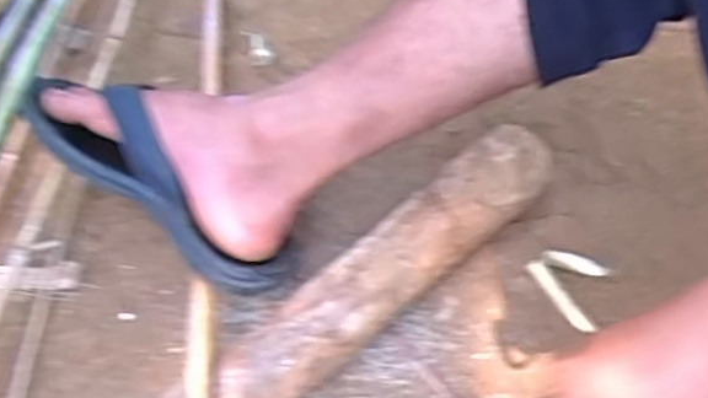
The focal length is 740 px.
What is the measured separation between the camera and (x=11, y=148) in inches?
27.49

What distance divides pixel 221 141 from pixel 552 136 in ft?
1.096

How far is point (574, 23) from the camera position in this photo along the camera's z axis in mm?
479

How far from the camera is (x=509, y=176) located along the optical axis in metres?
0.629

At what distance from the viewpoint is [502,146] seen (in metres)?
0.644

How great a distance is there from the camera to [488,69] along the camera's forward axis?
0.509 m

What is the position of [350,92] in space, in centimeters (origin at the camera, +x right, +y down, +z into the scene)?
(-0.2, -7.6, 52.7)

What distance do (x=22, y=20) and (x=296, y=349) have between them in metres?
0.547

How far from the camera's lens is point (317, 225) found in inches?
26.03

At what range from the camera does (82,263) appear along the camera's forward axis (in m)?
0.636

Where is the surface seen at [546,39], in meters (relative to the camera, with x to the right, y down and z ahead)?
(0.127, -0.105, 0.488)

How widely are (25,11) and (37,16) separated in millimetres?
15

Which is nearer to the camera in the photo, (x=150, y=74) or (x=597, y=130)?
(x=597, y=130)

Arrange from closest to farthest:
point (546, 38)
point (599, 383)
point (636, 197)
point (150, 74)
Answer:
point (599, 383) < point (546, 38) < point (636, 197) < point (150, 74)

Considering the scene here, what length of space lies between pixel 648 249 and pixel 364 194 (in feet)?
0.837

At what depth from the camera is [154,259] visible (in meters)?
0.650

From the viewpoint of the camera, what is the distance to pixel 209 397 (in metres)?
0.500

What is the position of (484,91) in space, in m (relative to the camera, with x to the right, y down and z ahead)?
(0.093, -0.077, 0.525)

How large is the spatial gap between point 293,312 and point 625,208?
1.072 feet

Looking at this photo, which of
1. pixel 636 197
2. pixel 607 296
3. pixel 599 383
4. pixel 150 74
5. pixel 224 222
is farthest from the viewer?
pixel 150 74

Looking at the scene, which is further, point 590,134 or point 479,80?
point 590,134

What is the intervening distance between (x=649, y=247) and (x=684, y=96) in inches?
7.51

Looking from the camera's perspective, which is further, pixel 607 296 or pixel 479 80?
pixel 607 296
